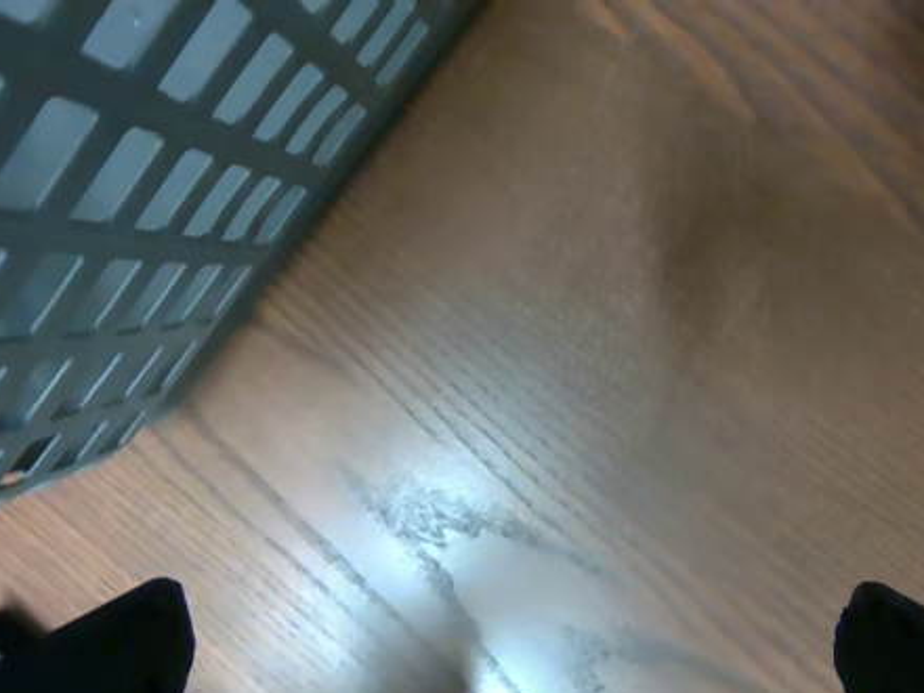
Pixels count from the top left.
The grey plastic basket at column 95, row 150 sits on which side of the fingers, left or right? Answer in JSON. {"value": "left"}
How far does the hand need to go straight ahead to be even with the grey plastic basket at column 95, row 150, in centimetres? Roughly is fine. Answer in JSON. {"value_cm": 8}
